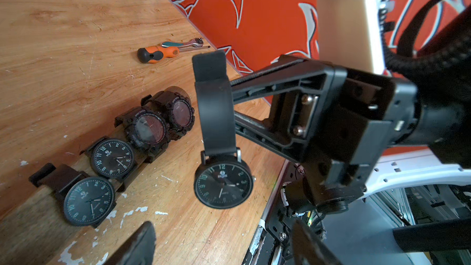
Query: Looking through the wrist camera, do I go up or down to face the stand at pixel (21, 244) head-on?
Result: I'd say down.
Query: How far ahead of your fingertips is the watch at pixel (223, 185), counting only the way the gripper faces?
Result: Looks like 0.026 m.
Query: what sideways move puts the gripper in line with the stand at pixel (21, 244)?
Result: Best guess: 0.152 m left.
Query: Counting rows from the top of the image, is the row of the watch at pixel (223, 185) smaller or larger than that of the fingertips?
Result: The row number is smaller for the watch at pixel (223, 185).
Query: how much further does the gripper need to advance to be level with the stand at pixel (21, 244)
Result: Roughly 0.020 m ahead of the tips.
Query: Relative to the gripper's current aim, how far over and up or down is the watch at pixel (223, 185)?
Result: 0.001 m right and 0.005 m up should do it.
